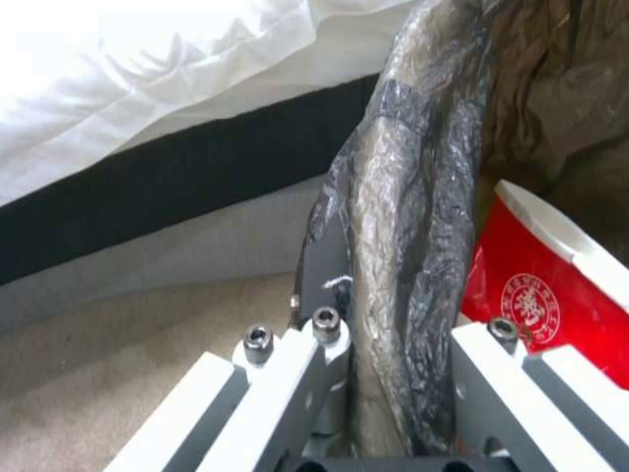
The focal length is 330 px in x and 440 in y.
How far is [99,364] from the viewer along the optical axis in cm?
59.6

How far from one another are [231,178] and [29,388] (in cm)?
45.4

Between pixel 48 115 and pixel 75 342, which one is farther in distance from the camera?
pixel 75 342

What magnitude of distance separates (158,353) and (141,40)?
1.384 feet

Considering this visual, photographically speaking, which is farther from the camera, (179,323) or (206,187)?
(179,323)

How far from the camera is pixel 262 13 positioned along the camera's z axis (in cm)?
36.1

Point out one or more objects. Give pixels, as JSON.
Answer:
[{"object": "crinkled liner", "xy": [420, 213]}]

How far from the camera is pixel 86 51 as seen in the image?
335mm

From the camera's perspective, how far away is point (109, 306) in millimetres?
664

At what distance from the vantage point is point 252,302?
0.668 metres

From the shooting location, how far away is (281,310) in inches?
25.81

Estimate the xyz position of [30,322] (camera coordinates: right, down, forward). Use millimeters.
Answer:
(-556, 127, 642)

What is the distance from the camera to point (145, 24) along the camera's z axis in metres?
0.345

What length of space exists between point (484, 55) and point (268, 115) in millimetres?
395

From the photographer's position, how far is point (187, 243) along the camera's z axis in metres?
0.619

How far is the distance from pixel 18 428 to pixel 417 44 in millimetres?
720

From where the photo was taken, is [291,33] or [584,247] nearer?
[584,247]

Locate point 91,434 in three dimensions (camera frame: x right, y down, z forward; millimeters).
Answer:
(-357, 239, 528)
